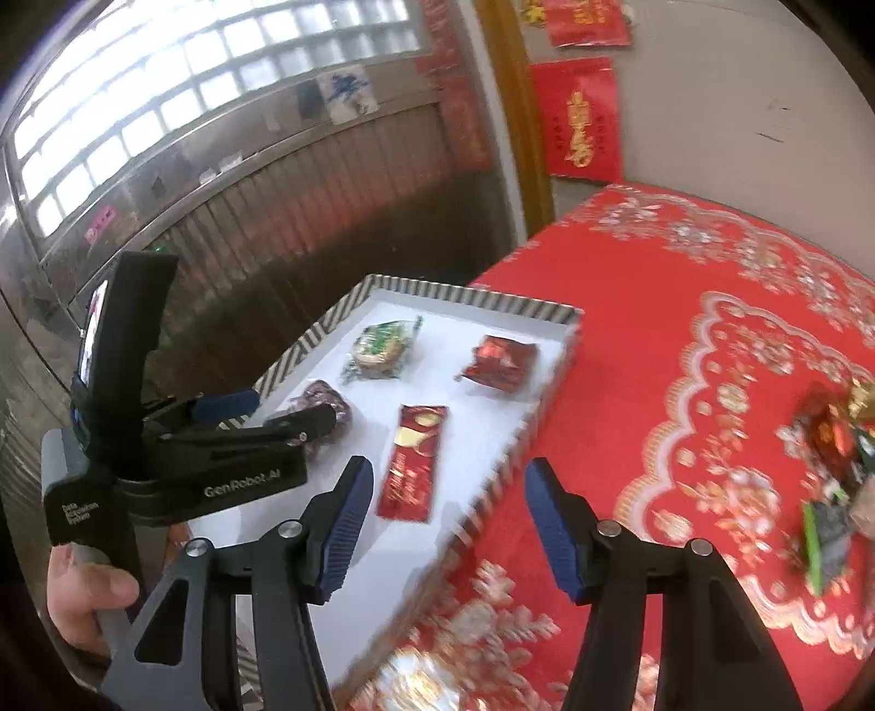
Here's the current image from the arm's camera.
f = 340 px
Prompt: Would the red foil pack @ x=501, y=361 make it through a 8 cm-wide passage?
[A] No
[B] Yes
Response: B

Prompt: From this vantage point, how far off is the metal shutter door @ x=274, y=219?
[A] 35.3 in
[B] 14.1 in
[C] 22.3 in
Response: B

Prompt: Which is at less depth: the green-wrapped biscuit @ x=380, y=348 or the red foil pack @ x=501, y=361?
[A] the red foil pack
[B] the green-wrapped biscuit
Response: A

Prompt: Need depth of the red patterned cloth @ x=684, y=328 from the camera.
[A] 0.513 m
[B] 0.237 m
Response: B

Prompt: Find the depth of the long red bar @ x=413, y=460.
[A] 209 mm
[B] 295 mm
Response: A

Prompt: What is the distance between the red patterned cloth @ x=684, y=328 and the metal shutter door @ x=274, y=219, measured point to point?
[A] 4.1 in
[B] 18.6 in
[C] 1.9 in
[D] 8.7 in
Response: B

